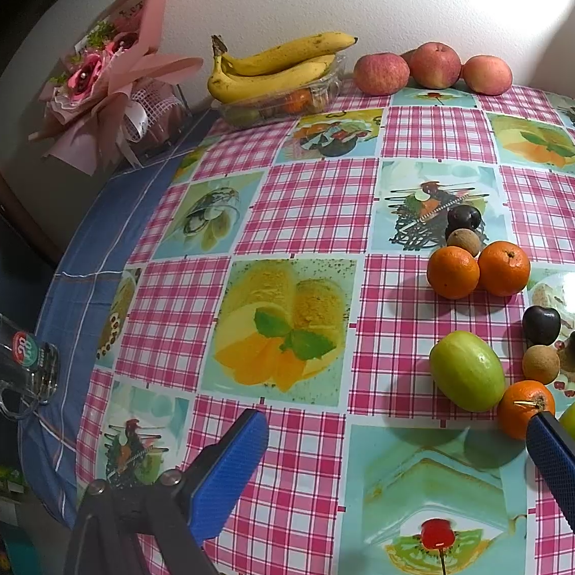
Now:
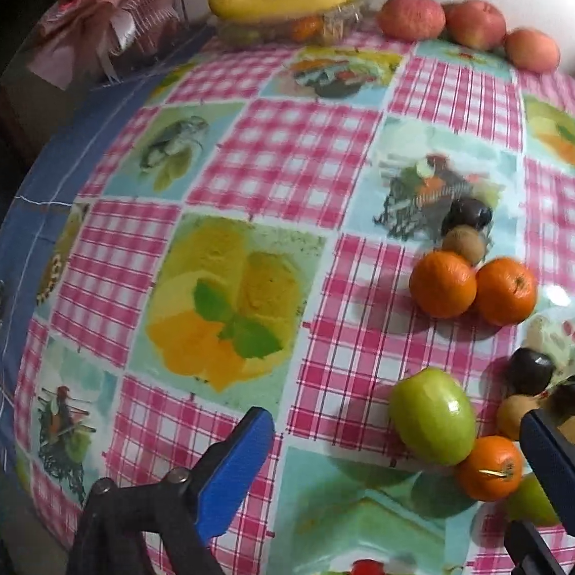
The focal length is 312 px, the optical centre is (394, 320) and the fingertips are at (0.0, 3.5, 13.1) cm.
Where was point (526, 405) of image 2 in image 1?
[545, 353]
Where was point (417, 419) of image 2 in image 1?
[454, 369]
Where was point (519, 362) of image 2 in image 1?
[531, 321]
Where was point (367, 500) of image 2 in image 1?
[426, 461]
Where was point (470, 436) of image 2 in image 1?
[502, 380]
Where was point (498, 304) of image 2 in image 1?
[499, 277]
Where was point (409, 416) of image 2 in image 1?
[447, 368]
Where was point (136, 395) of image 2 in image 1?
[208, 410]
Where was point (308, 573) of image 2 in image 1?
[380, 542]
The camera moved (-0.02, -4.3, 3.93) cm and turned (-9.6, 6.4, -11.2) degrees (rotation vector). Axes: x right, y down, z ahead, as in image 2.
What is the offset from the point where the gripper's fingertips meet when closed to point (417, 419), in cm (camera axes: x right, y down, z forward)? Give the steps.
In image 1: (454, 369)
Lens distortion: small
With the camera's turn undone = (454, 369) rotated by (9.6, -6.4, 11.2) degrees = (413, 323)
Shift in y = 323 - 419 = -96 px
Pixels from centre = 323 - 320 = 3 px
Depth = (focal length * move down - pixels from centre * move ahead) / shift = (312 * (-4.3) - 3 * 3.93) / (-96) = (-1341.6 - 11.79) / (-96) = -1353.39 / (-96) = 14.1 cm
Right of the camera ≈ 1.1 cm
Down from the camera ≈ 4.7 cm
From the fingertips = (right, down, depth) - fingertips = (1.1, 4.7, 14.1) - (0.0, 3.5, 13.1) = (1.1, 1.2, 1.0) cm
Between the fingers? maybe
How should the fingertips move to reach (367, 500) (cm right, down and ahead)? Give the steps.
In image 1: (426, 461)
Lens distortion: too large to triangulate
Estimated depth ≈ 15.1 cm
Right of the camera ≈ -1.5 cm
Down from the camera ≈ 9.9 cm
From the fingertips = (right, down, depth) - fingertips = (-1.5, 9.9, 15.1) - (0.0, 3.5, 13.1) = (-1.5, 6.4, 2.0) cm
Between the fingers? no
